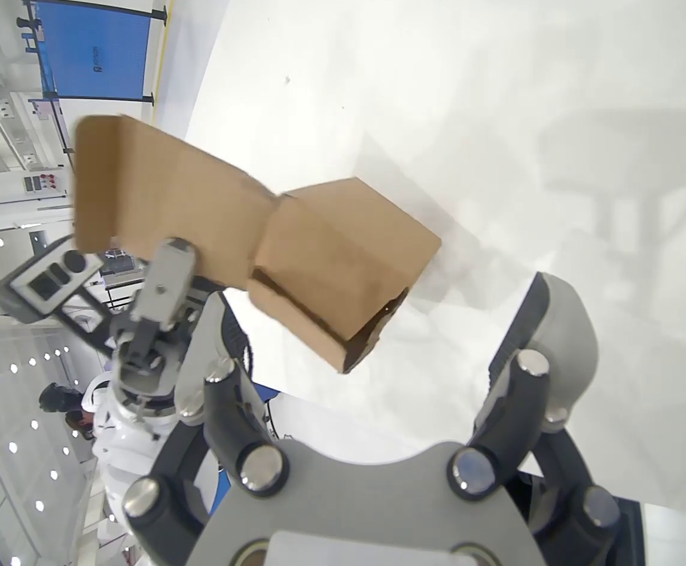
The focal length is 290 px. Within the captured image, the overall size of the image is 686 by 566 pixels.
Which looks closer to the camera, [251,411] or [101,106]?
[251,411]

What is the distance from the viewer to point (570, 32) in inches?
4.99

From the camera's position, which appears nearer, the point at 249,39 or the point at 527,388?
the point at 527,388

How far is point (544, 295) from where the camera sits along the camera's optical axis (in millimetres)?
81

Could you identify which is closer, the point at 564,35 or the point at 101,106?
the point at 564,35

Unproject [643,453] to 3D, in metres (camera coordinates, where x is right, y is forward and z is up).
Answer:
(0.171, 0.142, -0.098)

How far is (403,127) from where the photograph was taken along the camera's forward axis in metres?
0.218

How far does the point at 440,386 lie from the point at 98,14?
15.082ft

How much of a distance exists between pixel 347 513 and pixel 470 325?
18.7cm

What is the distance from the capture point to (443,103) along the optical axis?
18.9 cm

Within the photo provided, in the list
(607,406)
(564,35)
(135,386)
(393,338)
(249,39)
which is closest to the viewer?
(564,35)

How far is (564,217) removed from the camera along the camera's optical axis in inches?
5.89

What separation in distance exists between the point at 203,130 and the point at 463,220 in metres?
0.581

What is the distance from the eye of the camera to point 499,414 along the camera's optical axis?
2.55 inches

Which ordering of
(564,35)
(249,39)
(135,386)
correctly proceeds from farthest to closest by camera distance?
(249,39) → (135,386) → (564,35)

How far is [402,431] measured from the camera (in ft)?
0.995

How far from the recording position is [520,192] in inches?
6.47

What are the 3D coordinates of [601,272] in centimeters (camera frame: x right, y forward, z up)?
(14.1, 14.2, 0.5)

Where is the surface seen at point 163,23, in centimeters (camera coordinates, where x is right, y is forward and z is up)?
(-205.2, 313.9, 295.2)

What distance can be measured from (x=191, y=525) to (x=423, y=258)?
0.164 meters

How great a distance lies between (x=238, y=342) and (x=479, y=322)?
0.560ft

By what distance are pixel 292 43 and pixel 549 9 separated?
0.857 feet

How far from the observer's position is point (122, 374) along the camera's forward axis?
204mm
